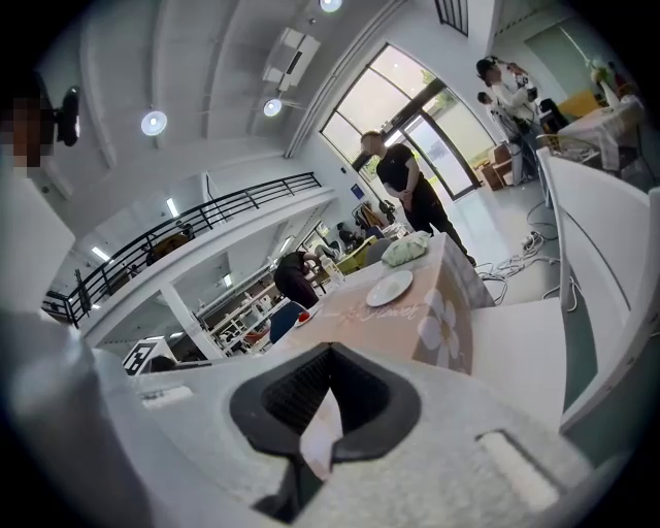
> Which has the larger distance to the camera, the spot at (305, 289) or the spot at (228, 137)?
The spot at (228, 137).
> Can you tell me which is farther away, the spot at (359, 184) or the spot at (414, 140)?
The spot at (359, 184).
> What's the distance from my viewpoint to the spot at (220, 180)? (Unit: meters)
3.33 meters.
